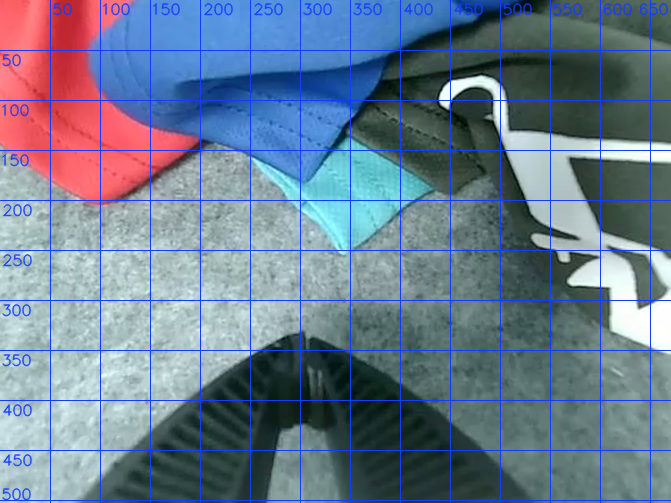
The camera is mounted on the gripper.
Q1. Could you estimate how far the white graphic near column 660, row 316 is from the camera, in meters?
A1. 0.136 m

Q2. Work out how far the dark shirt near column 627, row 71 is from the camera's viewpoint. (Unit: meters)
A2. 0.103 m

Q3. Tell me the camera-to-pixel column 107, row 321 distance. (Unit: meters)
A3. 0.156 m

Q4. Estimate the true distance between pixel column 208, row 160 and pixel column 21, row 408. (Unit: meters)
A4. 0.082 m

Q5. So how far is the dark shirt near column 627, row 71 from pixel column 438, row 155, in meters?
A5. 0.061 m

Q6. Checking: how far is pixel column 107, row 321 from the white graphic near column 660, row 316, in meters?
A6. 0.138 m

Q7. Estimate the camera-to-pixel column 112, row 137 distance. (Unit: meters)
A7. 0.161 m

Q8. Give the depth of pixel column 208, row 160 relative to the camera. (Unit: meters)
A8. 0.168 m

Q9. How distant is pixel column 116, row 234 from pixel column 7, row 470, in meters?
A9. 0.066 m

